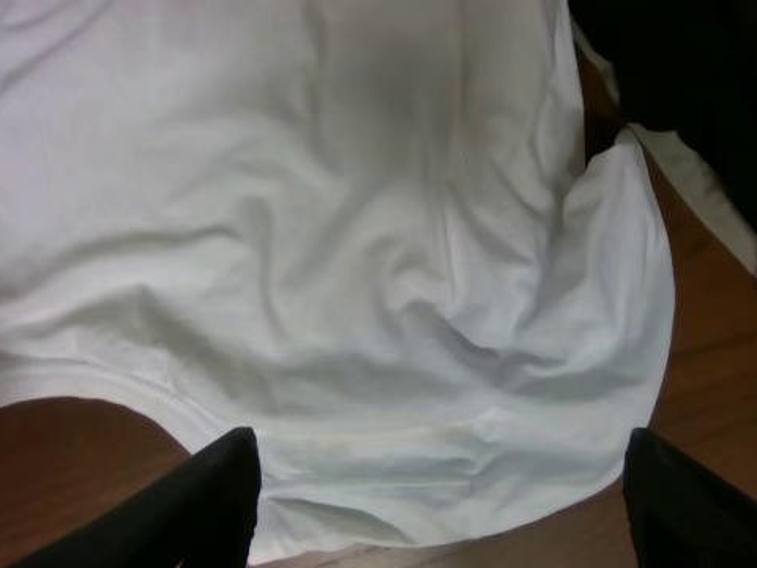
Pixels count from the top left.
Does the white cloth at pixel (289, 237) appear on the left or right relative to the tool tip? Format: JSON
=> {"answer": "left"}
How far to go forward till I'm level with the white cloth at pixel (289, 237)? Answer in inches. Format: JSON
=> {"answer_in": 8.0}
